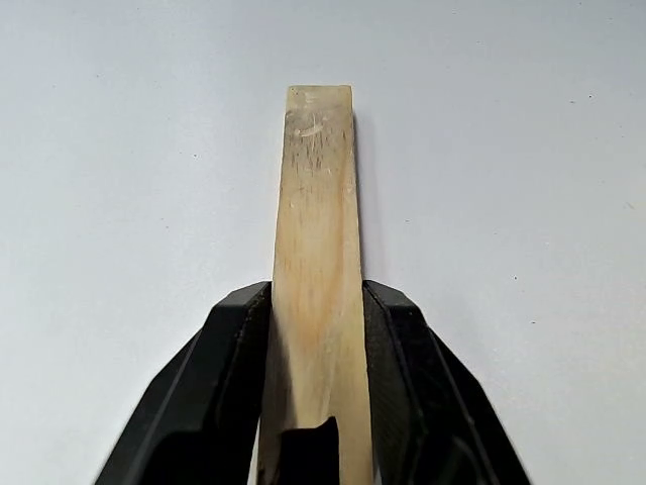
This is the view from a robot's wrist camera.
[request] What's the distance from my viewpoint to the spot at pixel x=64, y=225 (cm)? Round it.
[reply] 11 cm.
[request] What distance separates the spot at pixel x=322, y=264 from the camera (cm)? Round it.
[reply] 9 cm.
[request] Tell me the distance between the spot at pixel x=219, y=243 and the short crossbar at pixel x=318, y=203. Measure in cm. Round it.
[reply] 4 cm.
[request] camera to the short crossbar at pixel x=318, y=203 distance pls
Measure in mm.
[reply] 104 mm.
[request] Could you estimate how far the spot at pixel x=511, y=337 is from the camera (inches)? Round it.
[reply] 4 in.
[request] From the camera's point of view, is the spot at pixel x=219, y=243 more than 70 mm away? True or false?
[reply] True.
